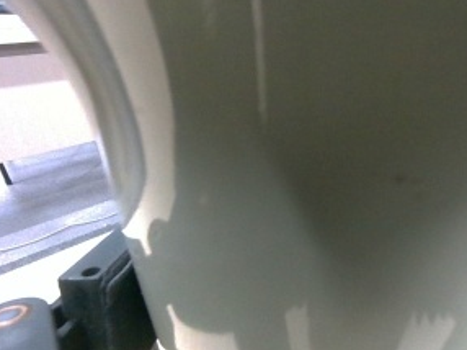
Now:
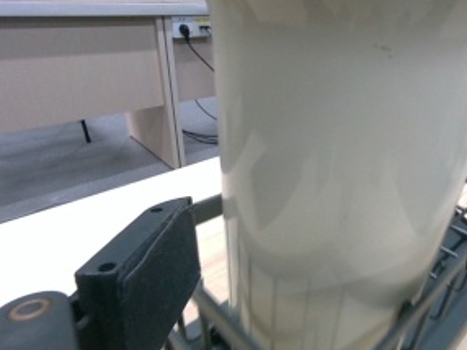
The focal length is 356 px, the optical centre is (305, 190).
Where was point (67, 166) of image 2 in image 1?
[82, 186]
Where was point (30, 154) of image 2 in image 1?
[46, 176]
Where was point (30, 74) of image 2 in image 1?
[40, 99]
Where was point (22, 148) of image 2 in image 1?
[38, 170]
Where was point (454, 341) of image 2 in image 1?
out of view
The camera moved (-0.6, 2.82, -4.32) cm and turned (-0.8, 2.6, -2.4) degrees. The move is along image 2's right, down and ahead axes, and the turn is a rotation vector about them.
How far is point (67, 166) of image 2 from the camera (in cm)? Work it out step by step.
Same point in image 1: (82, 186)
Lens distortion: small
Corrected for the turn = (82, 186) rotated by (0.8, -2.6, 2.4) degrees = (59, 171)
Shift in x = 59 − 67 = -8 px, too small to triangulate
Estimated depth ≈ 170.9 cm
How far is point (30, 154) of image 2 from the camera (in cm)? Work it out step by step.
Same point in image 1: (46, 176)
Lens distortion: small
Corrected for the turn = (46, 176) rotated by (0.8, -2.6, 2.4) degrees = (21, 159)
Shift in x = 21 − 30 = -9 px, too small to triangulate
Estimated depth ≈ 177.0 cm
